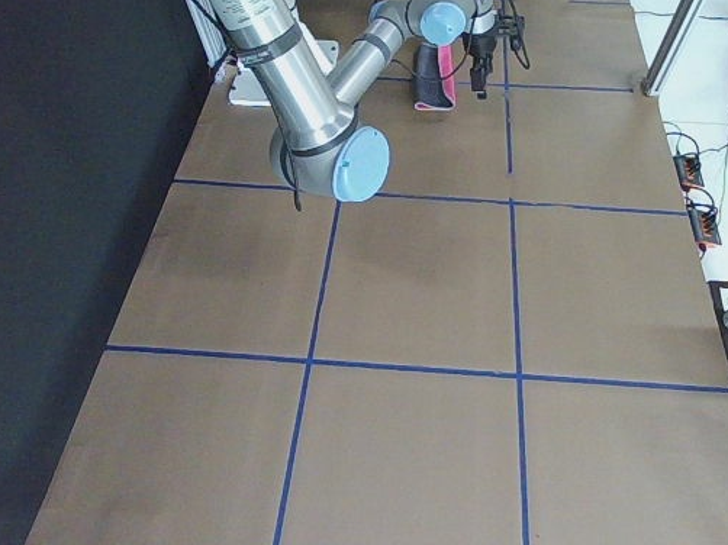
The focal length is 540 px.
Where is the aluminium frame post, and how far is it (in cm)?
(692, 18), 122.3 cm
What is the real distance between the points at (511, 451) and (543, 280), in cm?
34.9
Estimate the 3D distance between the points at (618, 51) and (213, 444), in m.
1.43
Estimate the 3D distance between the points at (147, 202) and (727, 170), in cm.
150.2
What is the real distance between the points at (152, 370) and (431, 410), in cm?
53.0
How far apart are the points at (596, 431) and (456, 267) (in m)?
0.41
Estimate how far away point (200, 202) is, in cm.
123.5
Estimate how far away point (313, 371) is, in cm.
101.2
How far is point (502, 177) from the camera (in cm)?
128.5
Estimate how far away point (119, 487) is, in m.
0.90
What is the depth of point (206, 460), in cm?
92.6
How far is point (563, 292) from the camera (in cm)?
110.7
